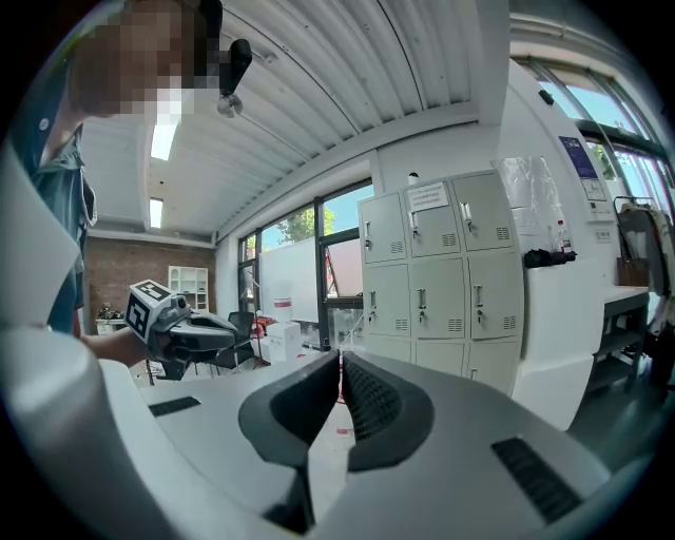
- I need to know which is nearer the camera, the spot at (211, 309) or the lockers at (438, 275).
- the lockers at (438, 275)
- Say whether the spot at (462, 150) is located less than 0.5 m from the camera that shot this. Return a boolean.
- false
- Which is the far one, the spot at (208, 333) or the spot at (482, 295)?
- the spot at (482, 295)
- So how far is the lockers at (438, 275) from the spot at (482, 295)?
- 0.270 m
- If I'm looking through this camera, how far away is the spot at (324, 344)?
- 2.119 m
